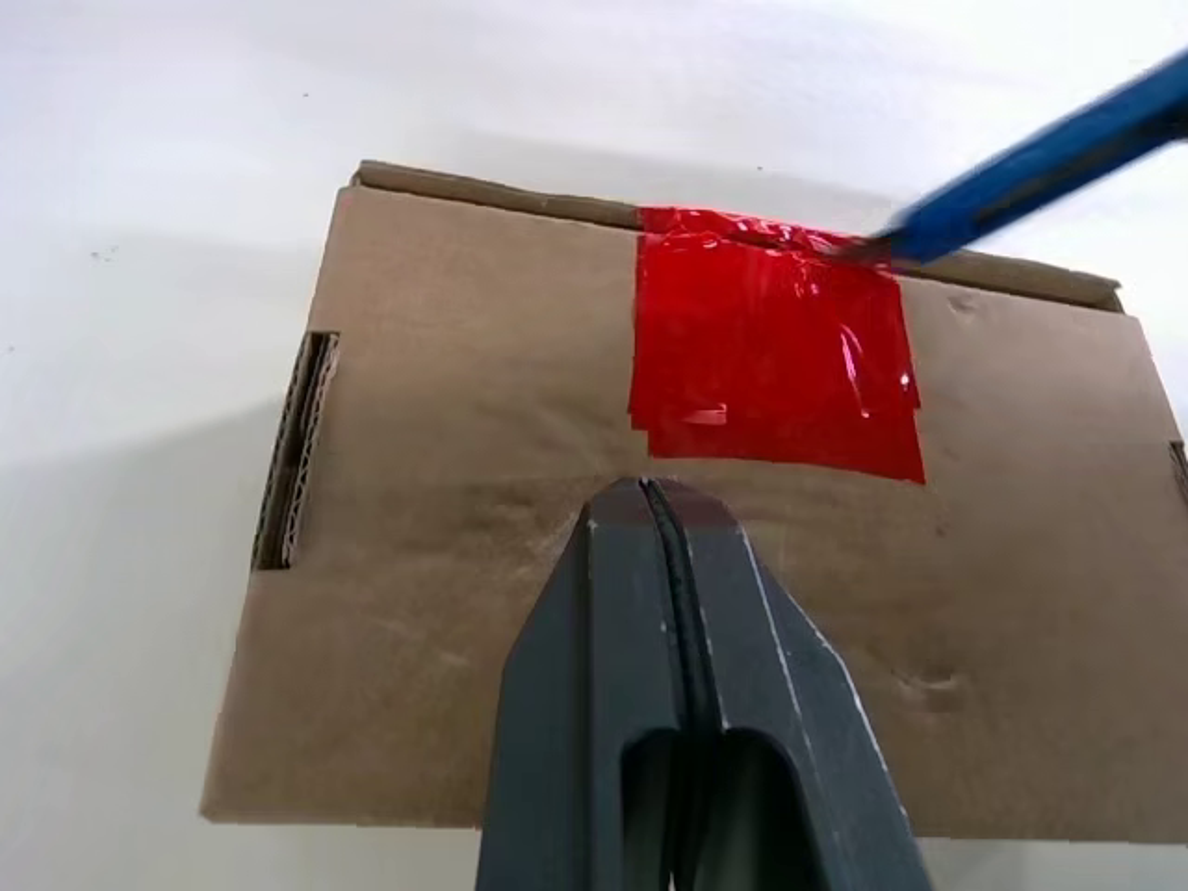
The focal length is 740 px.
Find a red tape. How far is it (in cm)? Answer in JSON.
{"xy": [773, 342], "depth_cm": 12.2}
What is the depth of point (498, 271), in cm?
11.8
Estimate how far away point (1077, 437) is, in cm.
12.5
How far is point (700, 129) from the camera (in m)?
0.201
